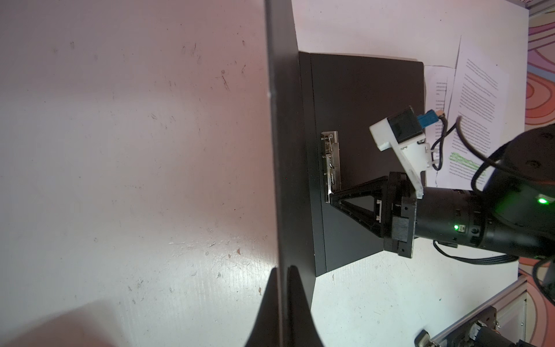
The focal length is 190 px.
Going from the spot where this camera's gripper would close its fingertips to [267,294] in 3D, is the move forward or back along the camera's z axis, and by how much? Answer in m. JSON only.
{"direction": "back", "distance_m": 0.019}

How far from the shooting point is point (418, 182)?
20.6cm

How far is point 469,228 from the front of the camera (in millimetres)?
197

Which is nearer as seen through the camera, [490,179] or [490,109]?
[490,179]

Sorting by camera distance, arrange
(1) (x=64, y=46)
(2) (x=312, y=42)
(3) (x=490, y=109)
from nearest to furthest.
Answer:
(1) (x=64, y=46) < (2) (x=312, y=42) < (3) (x=490, y=109)

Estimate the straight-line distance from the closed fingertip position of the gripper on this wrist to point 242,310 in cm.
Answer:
21.0

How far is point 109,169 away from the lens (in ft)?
0.642

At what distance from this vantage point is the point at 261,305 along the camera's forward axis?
71mm

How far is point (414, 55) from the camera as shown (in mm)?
355

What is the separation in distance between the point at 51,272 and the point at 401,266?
0.499 metres

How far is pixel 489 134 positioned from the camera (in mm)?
470

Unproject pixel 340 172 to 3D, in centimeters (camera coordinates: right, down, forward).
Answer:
(9.7, 0.2, 30.5)

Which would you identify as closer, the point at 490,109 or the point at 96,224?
the point at 96,224

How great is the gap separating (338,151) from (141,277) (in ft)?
0.953

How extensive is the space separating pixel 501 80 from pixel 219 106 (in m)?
0.678

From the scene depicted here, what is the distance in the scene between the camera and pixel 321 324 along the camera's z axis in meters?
0.309

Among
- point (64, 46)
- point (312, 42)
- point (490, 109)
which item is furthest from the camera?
point (490, 109)

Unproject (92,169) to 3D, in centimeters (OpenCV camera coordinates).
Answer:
(-18.4, -0.1, 19.1)

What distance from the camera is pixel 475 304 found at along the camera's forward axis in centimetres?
48.9

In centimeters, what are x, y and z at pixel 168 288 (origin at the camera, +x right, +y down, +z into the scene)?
(-12.7, 12.6, 22.3)

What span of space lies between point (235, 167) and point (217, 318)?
0.590 feet

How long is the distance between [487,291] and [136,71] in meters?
0.854

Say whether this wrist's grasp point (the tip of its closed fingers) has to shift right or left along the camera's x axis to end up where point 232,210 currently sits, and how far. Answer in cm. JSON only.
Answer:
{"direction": "left", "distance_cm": 5.8}

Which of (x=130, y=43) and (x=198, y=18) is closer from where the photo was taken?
(x=130, y=43)

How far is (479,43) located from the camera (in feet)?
1.414

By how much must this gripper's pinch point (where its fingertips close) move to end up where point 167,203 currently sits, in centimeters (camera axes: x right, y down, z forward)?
(-12.5, -1.7, 12.3)

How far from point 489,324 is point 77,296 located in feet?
2.739
